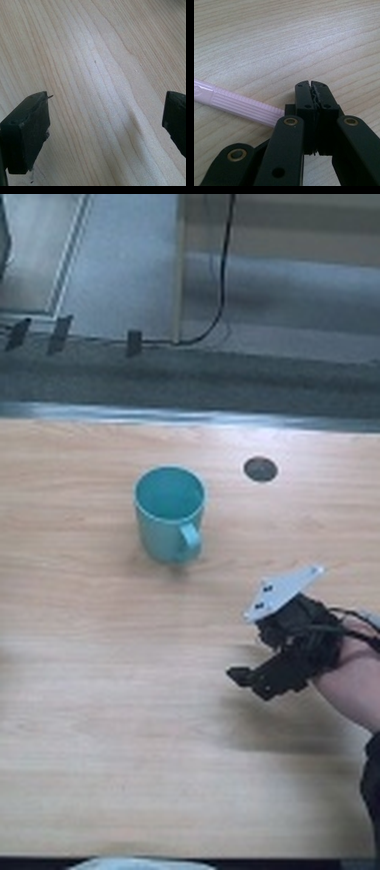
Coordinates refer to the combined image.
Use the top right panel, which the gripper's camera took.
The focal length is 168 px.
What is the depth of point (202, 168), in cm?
9.8
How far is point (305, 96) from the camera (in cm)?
8.5
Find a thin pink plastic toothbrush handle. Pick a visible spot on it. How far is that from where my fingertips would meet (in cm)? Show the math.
Where the fingertips would meet: pixel (308, 102), depth ≈ 11.2 cm
Thin pink plastic toothbrush handle: pixel (207, 96), depth ≈ 10.2 cm
Ahead = object depth - fingertip depth = 10.2 - 11.2 = -1.0 cm
Right of the fingertips ≈ -6.3 cm
Down from the fingertips ≈ -0.4 cm
Straight-line distance = sqrt(ahead^2 + right^2 + down^2) = sqrt((-1.0)^2 + (-6.3)^2 + (-0.4)^2) = 6.4 cm
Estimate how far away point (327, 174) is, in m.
0.115
